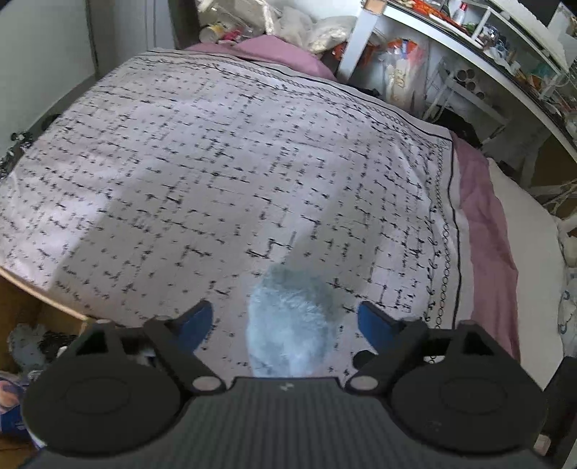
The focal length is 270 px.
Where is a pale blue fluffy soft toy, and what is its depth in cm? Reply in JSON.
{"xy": [292, 324], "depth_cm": 17.4}
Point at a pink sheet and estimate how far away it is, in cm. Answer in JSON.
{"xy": [483, 231], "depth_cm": 36.4}
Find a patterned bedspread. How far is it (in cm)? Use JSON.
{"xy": [234, 173], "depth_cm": 32.7}
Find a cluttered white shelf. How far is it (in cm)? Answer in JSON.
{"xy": [468, 47], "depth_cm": 34.6}
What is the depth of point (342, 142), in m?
0.393
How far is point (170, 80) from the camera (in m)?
0.412
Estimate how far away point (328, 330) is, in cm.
17.8
